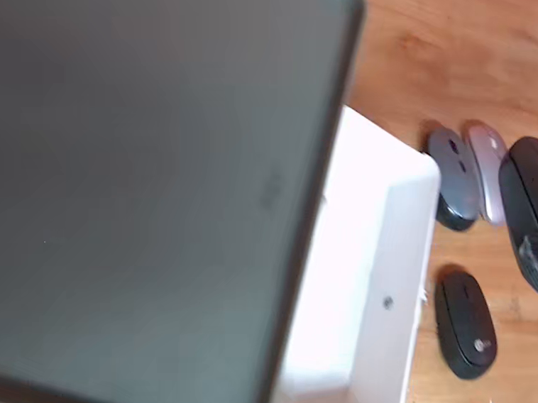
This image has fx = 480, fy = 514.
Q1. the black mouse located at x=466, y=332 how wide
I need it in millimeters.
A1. 57 mm

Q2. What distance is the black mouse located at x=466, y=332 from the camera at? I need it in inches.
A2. 19 in

